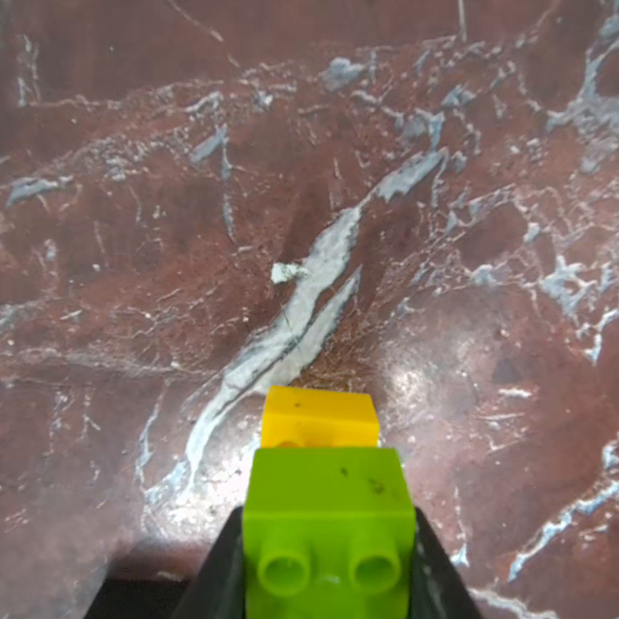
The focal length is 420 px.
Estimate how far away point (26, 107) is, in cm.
11.6
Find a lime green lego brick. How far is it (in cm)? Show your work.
Location: (327, 513)
Edges: (245, 556), (411, 556)
Apparent size = 411 - 245 = 166 px
Actual size ≈ 2.9 cm
Distance = focal length · actual size / apparent size = 420 · 2.9 / 166 = 7.3 cm
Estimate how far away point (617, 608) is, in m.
0.147
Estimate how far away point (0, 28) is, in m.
0.113
